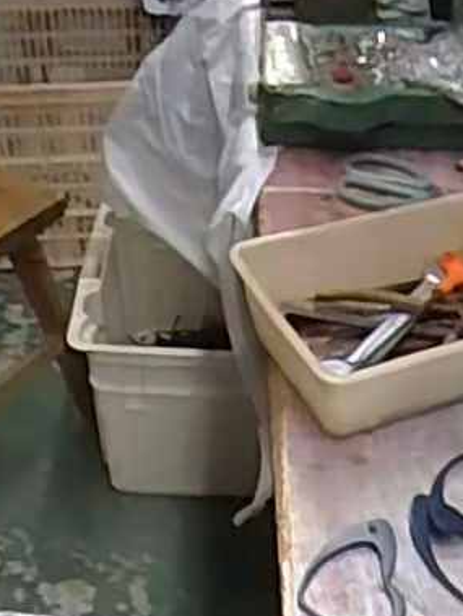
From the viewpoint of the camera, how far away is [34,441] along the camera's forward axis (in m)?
1.614

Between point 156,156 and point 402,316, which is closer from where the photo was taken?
point 402,316

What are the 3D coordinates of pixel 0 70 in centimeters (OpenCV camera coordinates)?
(-51.1, -52.5, 220.3)

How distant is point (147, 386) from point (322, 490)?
2.701ft

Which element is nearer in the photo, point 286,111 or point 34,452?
point 286,111

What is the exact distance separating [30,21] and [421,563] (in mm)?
1852

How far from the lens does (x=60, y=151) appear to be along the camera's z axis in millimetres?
1922

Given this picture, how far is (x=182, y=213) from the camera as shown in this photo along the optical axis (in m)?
1.400

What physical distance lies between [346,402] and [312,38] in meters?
0.488

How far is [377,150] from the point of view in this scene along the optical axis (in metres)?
0.922

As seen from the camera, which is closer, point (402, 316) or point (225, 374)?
point (402, 316)

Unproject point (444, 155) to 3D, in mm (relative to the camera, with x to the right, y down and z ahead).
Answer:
(197, -141, 920)

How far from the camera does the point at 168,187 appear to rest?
139.4 centimetres

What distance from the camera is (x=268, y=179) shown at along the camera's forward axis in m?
0.870

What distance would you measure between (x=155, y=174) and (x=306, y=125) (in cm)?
54.0

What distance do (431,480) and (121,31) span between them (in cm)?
190.9

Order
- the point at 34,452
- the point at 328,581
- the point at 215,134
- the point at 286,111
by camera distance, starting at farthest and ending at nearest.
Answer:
the point at 34,452 > the point at 215,134 > the point at 286,111 > the point at 328,581

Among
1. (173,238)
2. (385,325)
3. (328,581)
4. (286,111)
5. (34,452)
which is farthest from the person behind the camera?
(34,452)

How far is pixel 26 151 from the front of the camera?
6.330ft

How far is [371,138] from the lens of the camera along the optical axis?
909 millimetres

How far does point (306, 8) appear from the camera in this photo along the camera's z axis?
1.058 meters

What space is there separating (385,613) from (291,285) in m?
0.265

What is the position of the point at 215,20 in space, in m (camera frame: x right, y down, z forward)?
(-0.020, -0.346, 1.201)
